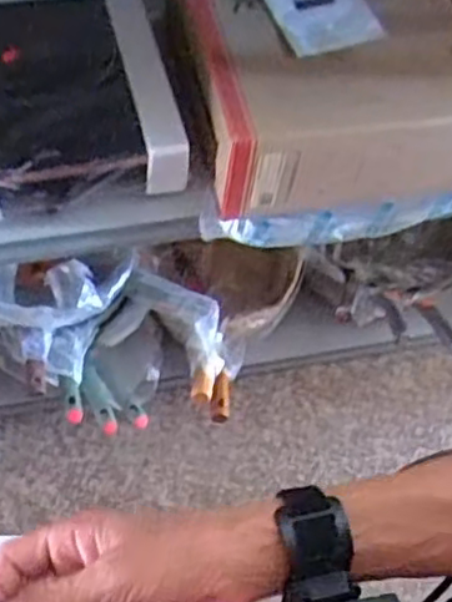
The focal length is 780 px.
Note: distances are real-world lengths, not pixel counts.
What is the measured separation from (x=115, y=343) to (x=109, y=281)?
11.7 cm

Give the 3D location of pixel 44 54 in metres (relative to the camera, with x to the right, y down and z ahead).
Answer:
(-0.249, -0.327, 1.128)

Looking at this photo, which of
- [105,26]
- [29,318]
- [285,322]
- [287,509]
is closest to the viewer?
[287,509]

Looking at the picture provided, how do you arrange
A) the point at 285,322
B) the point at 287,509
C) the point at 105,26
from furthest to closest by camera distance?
the point at 285,322 > the point at 105,26 > the point at 287,509

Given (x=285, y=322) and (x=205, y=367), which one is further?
(x=285, y=322)

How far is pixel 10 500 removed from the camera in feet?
4.690

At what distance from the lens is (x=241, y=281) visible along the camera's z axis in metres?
1.664

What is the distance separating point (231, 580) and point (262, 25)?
0.963 meters

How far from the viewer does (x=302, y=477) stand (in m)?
1.540

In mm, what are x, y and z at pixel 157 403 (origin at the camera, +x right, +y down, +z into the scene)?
(-139, 211, 1574)

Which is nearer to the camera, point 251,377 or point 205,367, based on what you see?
point 205,367

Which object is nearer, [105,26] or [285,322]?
[105,26]

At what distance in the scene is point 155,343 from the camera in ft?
5.112

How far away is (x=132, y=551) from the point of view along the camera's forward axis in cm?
37.1

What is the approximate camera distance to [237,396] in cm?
161.2

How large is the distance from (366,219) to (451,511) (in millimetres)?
871

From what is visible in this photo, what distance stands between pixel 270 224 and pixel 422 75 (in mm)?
288

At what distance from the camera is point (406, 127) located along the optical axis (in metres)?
1.119

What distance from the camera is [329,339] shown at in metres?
1.661

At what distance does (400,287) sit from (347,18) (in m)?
0.624

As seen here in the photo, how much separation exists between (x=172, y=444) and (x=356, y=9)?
2.682 ft

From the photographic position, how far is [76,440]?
1.522 metres

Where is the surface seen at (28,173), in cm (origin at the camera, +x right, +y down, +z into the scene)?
(-26.4, -16.3, 107.6)
